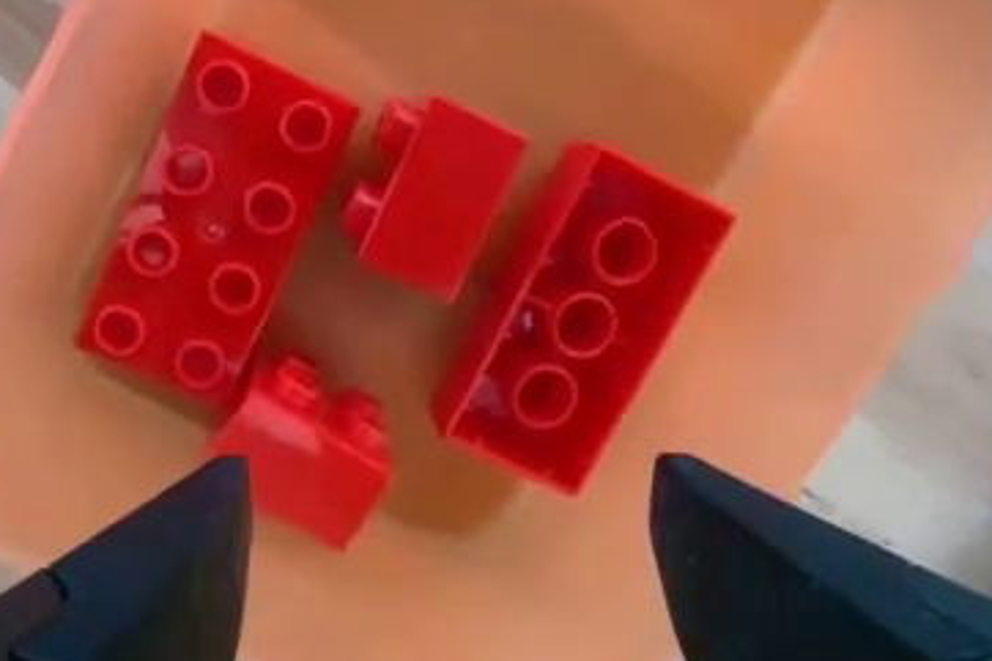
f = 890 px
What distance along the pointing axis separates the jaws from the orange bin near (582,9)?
0.099 m.
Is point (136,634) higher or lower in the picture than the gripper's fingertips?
Lower.
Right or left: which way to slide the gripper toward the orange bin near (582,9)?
Right.
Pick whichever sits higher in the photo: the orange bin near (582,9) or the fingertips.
The orange bin near (582,9).
